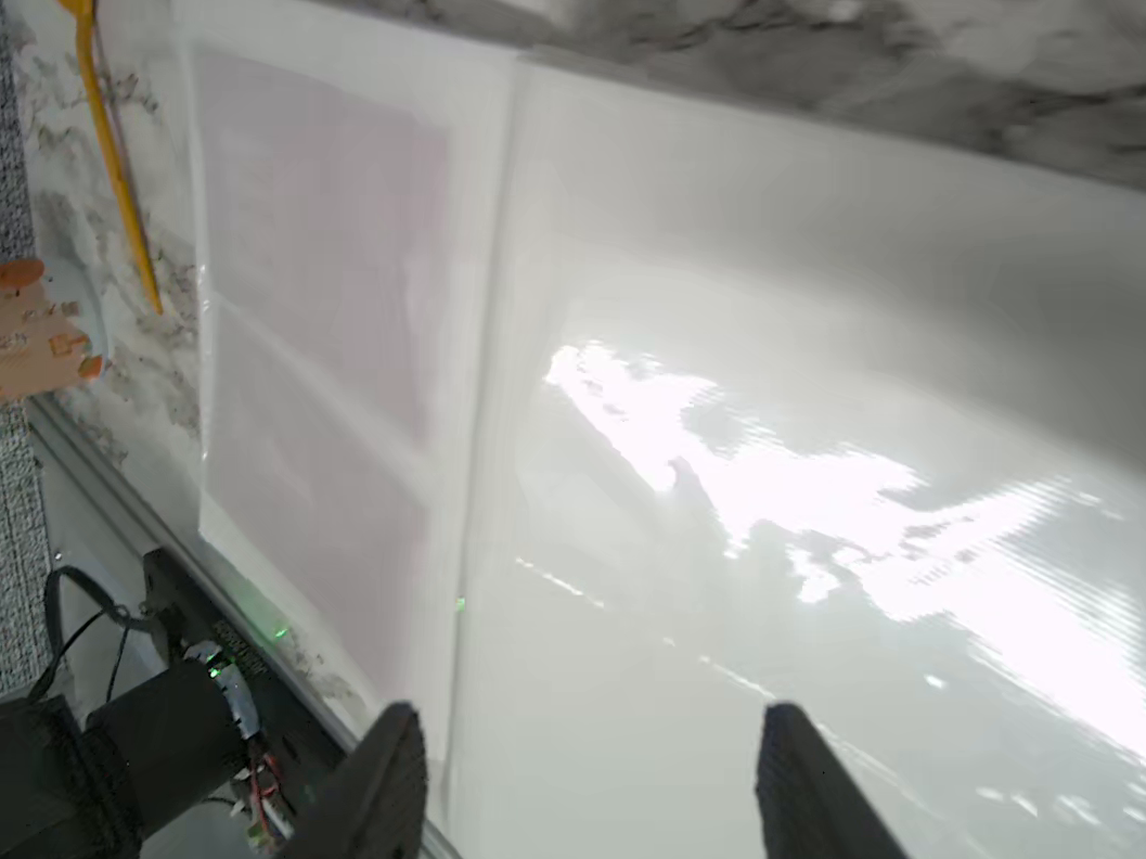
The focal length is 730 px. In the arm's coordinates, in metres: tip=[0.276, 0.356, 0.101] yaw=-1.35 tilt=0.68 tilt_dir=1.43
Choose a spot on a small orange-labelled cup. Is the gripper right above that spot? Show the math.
Small orange-labelled cup: pixel (12, 338)
Spot straight below the gripper: (818, 525)
Gap right in the picture ≈ -0.426 m
Gap up in the picture ≈ -0.021 m, after correcting for the viewing angle (in raw pixels, the point is above the landing spot)
Picture right, in the arm's axes = (cos(yaw), sin(yaw)) = (cos(-1.35), sin(-1.35)) = (0.219, -0.976)
Picture up, in the arm's axes = (-sin(yaw), cos(yaw)) = (0.976, 0.219)
Move = gap right * picture right + gap up * picture up = -0.426 * (0.219, -0.976) + (-0.021) * (0.976, 0.219) = (-0.114, 0.411) m
Goal = tip + move = (0.276, 0.356) + (-0.114, 0.411) = (0.162, 0.767) m
Length of the move = sqrt((-0.114)^2 + 0.411^2) = 0.427 m
Lined up (within 0.02 m)? 0.427 >= 0.02, so no
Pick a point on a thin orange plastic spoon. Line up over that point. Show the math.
Thin orange plastic spoon: pixel (91, 67)
Spot straight below the gripper: (818, 525)
Gap right in the picture ≈ -0.372 m
Gap up in the picture ≈ 0.107 m
Picture right, in the arm's axes = (cos(yaw), sin(yaw)) = (cos(-1.35), sin(-1.35)) = (0.219, -0.976)
Picture up, in the arm's axes = (-sin(yaw), cos(yaw)) = (0.976, 0.219)
Move = gap right * picture right + gap up * picture up = -0.372 * (0.219, -0.976) + 0.107 * (0.976, 0.219) = (0.023, 0.387) m
Goal = tip + move = (0.276, 0.356) + (0.023, 0.387) = (0.299, 0.743) m
Length of the move = sqrt(0.023^2 + 0.387^2) = 0.388 m
Already lined up (within 0.02 m)? 0.388 >= 0.02, so no
